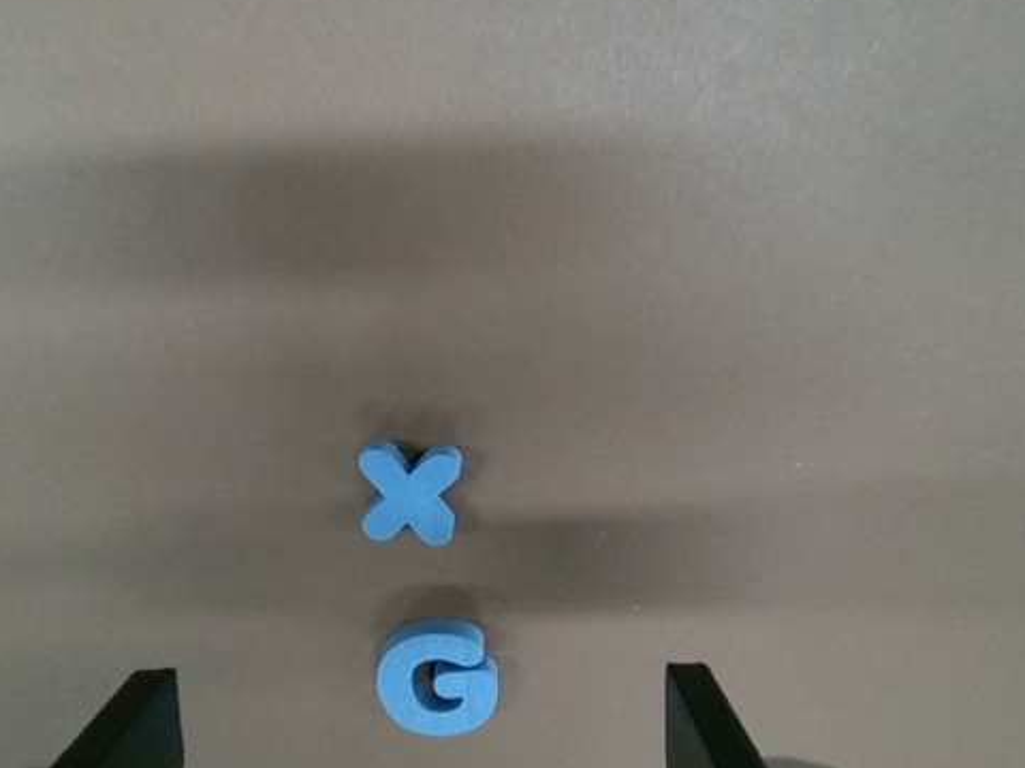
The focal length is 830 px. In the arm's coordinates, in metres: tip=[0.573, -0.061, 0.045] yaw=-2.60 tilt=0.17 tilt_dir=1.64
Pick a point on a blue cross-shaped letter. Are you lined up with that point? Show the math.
Blue cross-shaped letter: at (413, 504)
Where the gripper would land: (447, 562)
Error right in the picture ≈ -0.007 m
Error up in the picture ≈ 0.019 m
Picture right, in the arm's axes = (cos(yaw), sin(yaw)) = (cos(-2.60), sin(-2.60)) = (-0.857, -0.516)
Picture up, in the arm's axes = (-sin(yaw), cos(yaw)) = (0.516, -0.857)
Move = error right × picture right + error up × picture up = -0.007 × (-0.857, -0.516) + 0.019 × (0.516, -0.857) = (0.016, -0.013) m
Goal = tip + move = (0.573, -0.061) + (0.016, -0.013) = (0.589, -0.074) m
Distance to move = √(0.016² + (-0.013)²) = 0.021 m
Lined up (within 0.02 m)? 0.021 ≥ 0.02, so no
